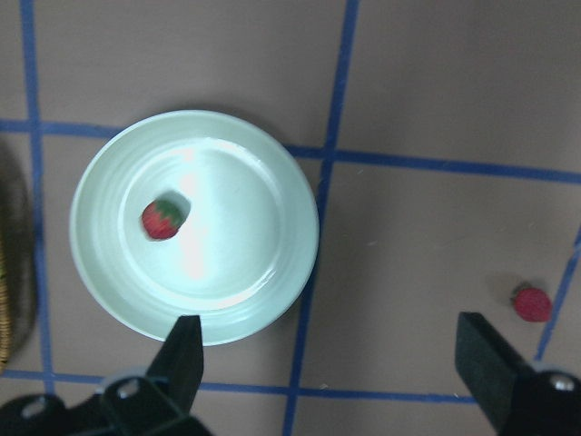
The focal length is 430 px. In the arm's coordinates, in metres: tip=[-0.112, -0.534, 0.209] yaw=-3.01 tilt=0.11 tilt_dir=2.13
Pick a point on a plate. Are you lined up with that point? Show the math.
Plate: at (234, 267)
Going straight down, the gripper lands at: (307, 196)
Error right in the picture ≈ -0.063 m
Error up in the picture ≈ -0.067 m
Picture right, in the arm's axes = (cos(yaw), sin(yaw)) = (cos(-3.01), sin(-3.01)) = (-0.991, -0.131)
Picture up, in the arm's axes = (-sin(yaw), cos(yaw)) = (0.131, -0.991)
Move = error right · picture right + error up · picture up = -0.063 · (-0.991, -0.131) + (-0.067) · (0.131, -0.991) = (0.054, 0.075) m
Target = tip + move = (-0.112, -0.534) + (0.054, 0.075) = (-0.058, -0.459) m
Distance to move = √(0.054² + 0.075²) = 0.092 m
Lined up (within 0.02 m)? 0.092 ≥ 0.02, so no
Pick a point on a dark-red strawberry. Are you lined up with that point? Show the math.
Dark-red strawberry: at (162, 218)
Going straight down, the gripper lands at: (307, 196)
Error right in the picture ≈ -0.114 m
Error up in the picture ≈ -0.013 m
Picture right, in the arm's axes = (cos(yaw), sin(yaw)) = (cos(-3.01), sin(-3.01)) = (-0.991, -0.131)
Picture up, in the arm's axes = (-sin(yaw), cos(yaw)) = (0.131, -0.991)
Move = error right · picture right + error up · picture up = -0.114 · (-0.991, -0.131) + (-0.013) · (0.131, -0.991) = (0.111, 0.028) m
Target = tip + move = (-0.112, -0.534) + (0.111, 0.028) = (-0.001, -0.506) m
Distance to move = √(0.111² + 0.028²) = 0.114 m
Lined up (within 0.02 m)? 0.114 ≥ 0.02, so no
